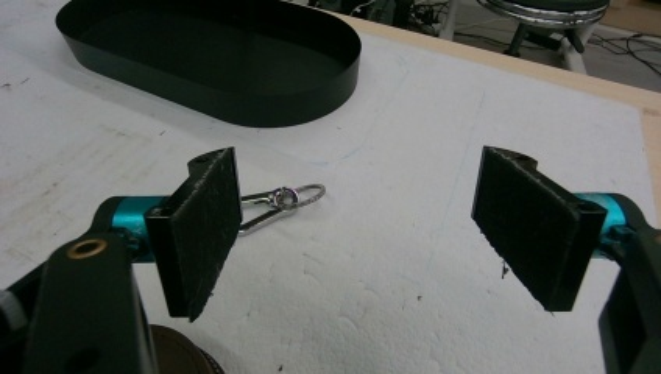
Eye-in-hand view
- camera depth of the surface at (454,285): 7.1 in
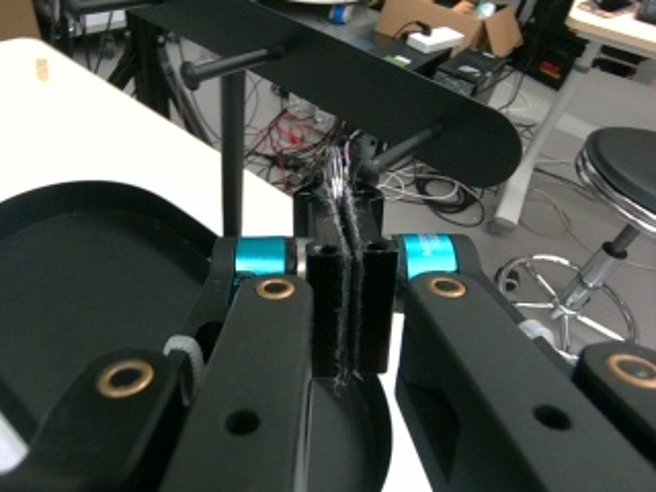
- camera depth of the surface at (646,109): 70.2 in
